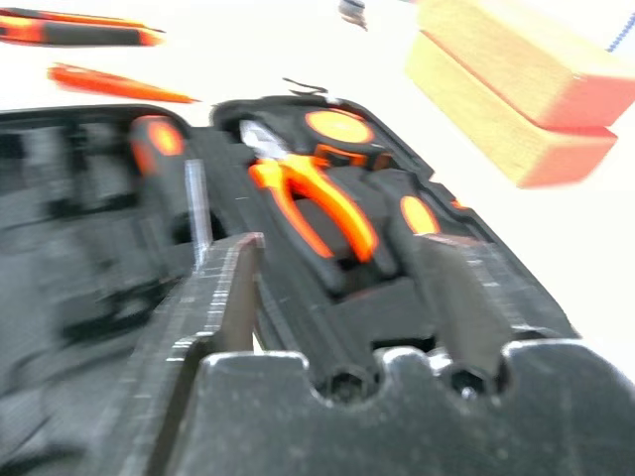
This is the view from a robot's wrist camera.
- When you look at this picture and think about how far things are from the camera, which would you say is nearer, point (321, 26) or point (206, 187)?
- point (206, 187)
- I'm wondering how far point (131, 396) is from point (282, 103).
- 26.1 cm
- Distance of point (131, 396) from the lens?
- 6.4 cm
